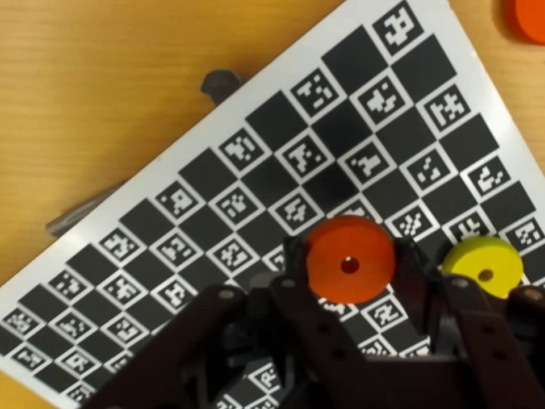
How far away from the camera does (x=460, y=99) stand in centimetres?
17.5

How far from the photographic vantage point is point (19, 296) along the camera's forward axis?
0.730 feet

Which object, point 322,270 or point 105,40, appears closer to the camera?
point 322,270

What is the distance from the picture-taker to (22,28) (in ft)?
0.62

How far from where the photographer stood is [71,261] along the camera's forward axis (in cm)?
21.2

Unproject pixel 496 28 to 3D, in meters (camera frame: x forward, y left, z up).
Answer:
(0.179, -0.096, 0.076)

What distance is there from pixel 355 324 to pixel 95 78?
0.18 meters

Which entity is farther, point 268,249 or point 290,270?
point 268,249

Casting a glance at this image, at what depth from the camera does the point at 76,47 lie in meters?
0.19

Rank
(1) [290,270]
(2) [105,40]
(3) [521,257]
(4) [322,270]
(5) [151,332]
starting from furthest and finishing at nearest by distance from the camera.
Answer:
(5) [151,332] > (3) [521,257] > (2) [105,40] > (4) [322,270] > (1) [290,270]

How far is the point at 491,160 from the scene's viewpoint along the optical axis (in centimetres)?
18.7

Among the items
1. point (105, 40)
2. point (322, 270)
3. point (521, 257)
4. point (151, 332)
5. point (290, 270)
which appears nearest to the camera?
point (290, 270)

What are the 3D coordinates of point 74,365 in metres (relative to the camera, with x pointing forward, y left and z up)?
(0.245, 0.117, -0.095)

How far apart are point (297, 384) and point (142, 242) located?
13.5 cm

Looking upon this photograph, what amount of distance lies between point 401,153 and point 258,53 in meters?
0.08

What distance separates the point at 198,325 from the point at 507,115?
156 mm

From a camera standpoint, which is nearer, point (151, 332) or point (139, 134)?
point (139, 134)

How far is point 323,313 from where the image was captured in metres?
0.10

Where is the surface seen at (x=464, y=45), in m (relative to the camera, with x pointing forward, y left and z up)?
(0.165, -0.076, 0.063)

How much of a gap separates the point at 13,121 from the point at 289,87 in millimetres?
138

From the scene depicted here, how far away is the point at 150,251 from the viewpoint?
0.687 ft

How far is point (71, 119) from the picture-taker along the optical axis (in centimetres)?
20.3

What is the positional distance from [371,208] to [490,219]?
58 mm
